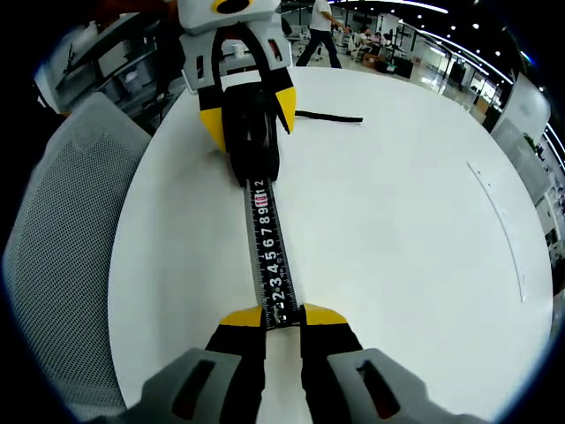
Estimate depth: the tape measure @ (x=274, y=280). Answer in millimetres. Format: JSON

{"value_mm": 126}

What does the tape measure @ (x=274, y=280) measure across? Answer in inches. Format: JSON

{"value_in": 1.0}

